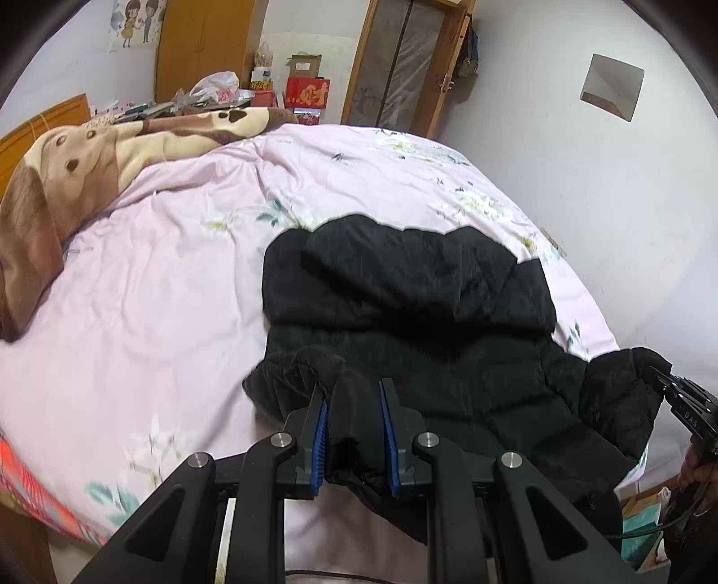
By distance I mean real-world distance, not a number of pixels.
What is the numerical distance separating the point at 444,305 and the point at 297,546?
0.309 metres

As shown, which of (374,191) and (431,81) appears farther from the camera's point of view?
(431,81)

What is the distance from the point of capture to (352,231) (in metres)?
0.367

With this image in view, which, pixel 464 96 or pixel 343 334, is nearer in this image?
pixel 343 334

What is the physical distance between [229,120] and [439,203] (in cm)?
80.1

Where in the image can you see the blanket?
(90, 166)

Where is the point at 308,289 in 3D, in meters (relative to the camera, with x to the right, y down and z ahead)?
(-0.060, -0.031, 0.345)

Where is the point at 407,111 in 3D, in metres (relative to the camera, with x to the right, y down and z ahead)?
(0.592, -2.320, 2.514)

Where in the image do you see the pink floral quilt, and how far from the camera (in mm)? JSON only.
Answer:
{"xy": [157, 292], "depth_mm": 352}

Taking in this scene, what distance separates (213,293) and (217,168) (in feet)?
1.356

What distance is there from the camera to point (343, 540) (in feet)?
0.652

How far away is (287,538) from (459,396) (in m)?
0.241

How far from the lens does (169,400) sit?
0.820ft

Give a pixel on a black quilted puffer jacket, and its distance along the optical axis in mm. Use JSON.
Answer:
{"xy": [404, 292], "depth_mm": 316}

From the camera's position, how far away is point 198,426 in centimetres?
23.8

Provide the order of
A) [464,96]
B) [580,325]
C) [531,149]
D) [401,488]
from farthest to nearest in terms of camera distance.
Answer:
[464,96] > [531,149] > [580,325] > [401,488]

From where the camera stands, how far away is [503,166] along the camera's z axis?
1.555 m

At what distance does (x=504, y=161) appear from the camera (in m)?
1.535

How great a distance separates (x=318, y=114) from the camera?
2106 millimetres

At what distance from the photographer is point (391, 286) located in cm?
31.9
